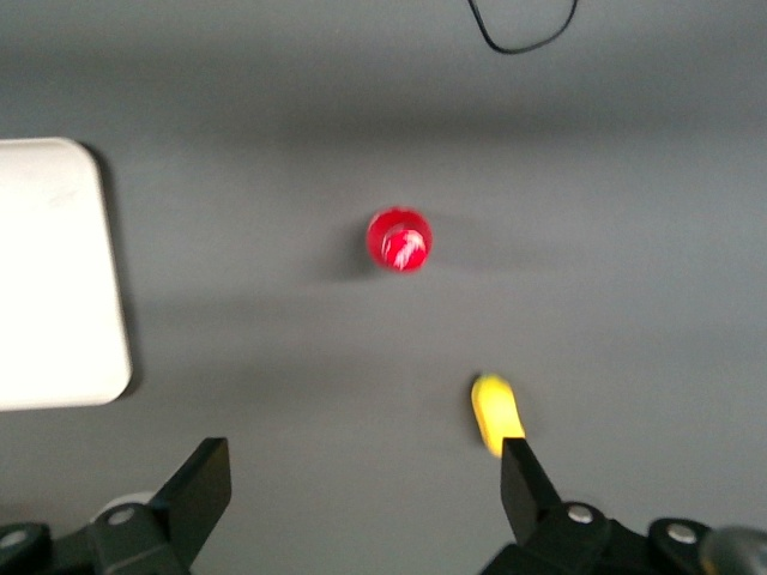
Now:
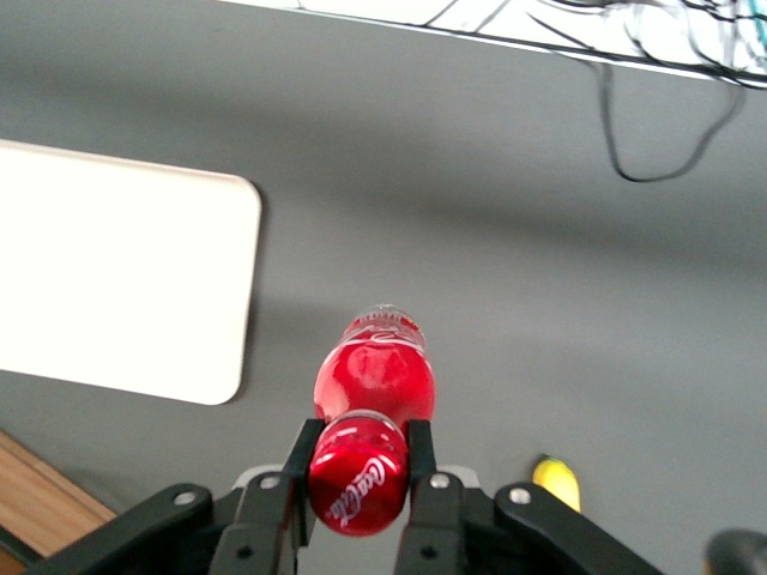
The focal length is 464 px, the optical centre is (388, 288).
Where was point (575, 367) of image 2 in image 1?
[490, 273]
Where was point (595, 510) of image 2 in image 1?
[537, 420]
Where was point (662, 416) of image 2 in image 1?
[591, 305]
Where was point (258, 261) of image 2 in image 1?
[113, 232]
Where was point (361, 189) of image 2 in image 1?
[208, 125]
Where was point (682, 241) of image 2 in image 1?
[575, 110]
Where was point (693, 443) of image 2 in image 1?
[628, 326]
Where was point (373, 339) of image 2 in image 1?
moved
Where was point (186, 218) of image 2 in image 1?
[15, 200]
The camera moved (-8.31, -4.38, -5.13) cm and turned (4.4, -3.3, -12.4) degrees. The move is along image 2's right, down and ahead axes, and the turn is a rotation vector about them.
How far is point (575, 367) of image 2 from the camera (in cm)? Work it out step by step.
In image 1: (490, 273)
Lens distortion: small
With the camera's turn undone = (490, 273) rotated by (-4.4, 3.3, 12.4) degrees = (515, 334)
Disparity in x = 515 - 575 = -60 px
Pixels from centre = 515 - 388 = 127 px
Depth = (focal length · move right - pixels from centre · move ahead) / disparity = (464 · (-8.31) - 127 · (-5.13)) / (-60) = (-3855.84 - (-651.51)) / (-60) = -3204.33 / (-60) = 53.4 cm
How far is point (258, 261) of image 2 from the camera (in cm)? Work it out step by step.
In image 1: (113, 232)
Lens distortion: small
With the camera's turn undone = (113, 232) rotated by (-4.4, 3.3, 12.4) degrees = (164, 216)
Disparity in x = 164 - 258 = -94 px
Pixels from centre = 164 - 388 = -224 px
Depth = (focal length · move right - pixels from centre · move ahead) / disparity = (464 · (-8.31) - (-224) · (-5.13)) / (-94) = (-3855.84 - 1149.12) / (-94) = -5004.96 / (-94) = 53.2 cm
